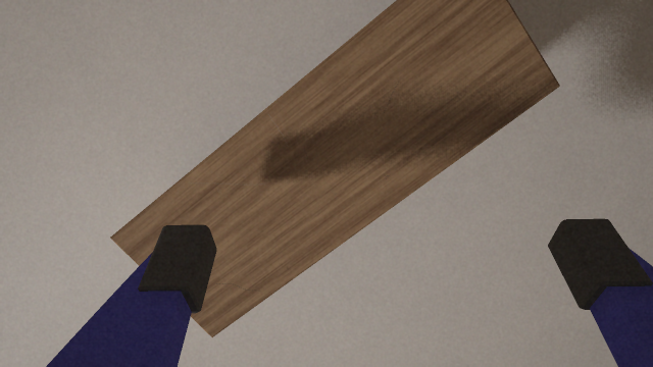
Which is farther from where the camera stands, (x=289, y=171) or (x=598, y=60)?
(x=598, y=60)

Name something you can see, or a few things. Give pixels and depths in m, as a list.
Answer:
- block [348,145]: 0.107 m

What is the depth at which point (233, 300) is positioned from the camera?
120 millimetres

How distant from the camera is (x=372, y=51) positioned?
0.10 m

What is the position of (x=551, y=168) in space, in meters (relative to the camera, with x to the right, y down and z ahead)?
(0.091, -0.006, 0.160)

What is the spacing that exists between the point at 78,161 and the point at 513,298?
194 millimetres

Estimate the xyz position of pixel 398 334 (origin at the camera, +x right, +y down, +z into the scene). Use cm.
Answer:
(3.3, 7.0, 18.1)

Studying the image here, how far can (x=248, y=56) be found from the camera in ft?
0.48

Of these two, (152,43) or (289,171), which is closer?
(289,171)

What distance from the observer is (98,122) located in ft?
0.51

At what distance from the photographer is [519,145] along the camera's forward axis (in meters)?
0.16

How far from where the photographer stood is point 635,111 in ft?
0.50

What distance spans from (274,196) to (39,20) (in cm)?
11.5

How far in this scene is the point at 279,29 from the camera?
14.5cm

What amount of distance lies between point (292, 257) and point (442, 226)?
0.08m

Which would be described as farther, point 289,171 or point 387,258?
point 387,258

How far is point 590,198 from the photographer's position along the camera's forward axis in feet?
0.54
